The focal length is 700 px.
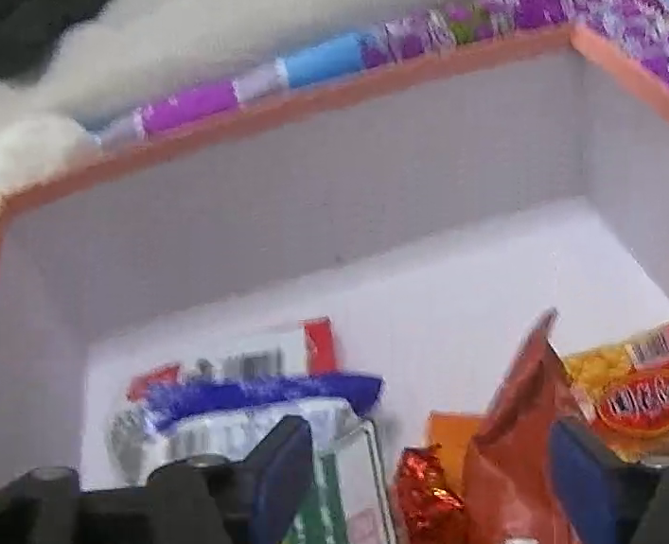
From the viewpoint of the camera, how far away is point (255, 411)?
0.315m

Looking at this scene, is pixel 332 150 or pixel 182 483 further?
pixel 332 150

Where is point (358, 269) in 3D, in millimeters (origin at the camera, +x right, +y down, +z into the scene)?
(14, -2, 419)

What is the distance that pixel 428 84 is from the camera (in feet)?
1.199

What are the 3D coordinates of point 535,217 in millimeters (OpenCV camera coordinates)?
(122, -34, 417)

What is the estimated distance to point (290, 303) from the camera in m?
0.410

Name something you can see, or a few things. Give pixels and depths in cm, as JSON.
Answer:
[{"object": "pink-rimmed box", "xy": [269, 124], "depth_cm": 36.3}, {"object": "orange-red pouch", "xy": [519, 436], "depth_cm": 24.6}, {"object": "red foil candy", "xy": [430, 512], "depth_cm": 23.0}, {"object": "red-and-yellow packet", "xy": [652, 394], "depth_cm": 29.2}]

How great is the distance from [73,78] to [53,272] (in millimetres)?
304

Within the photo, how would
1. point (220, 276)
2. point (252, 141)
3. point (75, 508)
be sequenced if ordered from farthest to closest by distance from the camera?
point (220, 276), point (252, 141), point (75, 508)

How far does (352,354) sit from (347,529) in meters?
0.150

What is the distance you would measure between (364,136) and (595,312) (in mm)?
156

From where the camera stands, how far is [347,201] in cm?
39.9

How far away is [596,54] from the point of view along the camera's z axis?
336mm

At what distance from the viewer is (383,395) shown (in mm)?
347

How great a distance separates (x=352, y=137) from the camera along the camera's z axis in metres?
0.376

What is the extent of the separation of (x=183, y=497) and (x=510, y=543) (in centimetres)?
16.2

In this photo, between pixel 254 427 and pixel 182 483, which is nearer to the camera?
pixel 182 483

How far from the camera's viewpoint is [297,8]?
0.592 m
